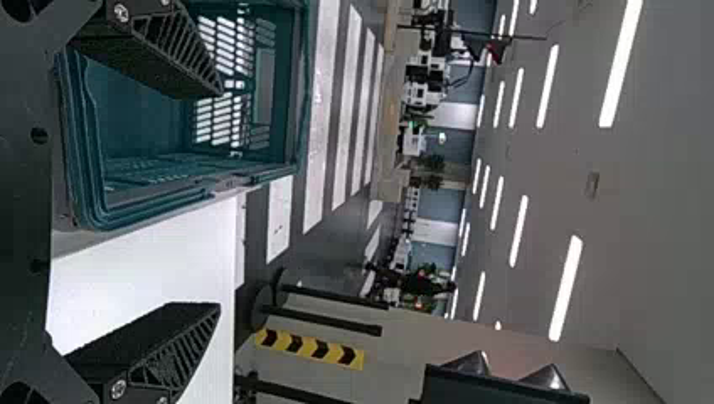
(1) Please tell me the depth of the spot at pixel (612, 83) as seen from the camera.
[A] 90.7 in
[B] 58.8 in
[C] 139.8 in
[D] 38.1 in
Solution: [C]
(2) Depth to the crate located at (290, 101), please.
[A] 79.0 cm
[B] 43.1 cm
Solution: [B]
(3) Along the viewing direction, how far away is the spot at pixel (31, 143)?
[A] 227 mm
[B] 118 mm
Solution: [B]
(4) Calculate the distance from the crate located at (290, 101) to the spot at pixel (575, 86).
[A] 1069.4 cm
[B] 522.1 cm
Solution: [B]
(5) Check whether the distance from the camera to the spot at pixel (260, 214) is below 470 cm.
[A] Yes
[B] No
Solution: [A]
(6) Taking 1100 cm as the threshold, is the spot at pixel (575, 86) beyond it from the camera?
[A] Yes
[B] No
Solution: [B]
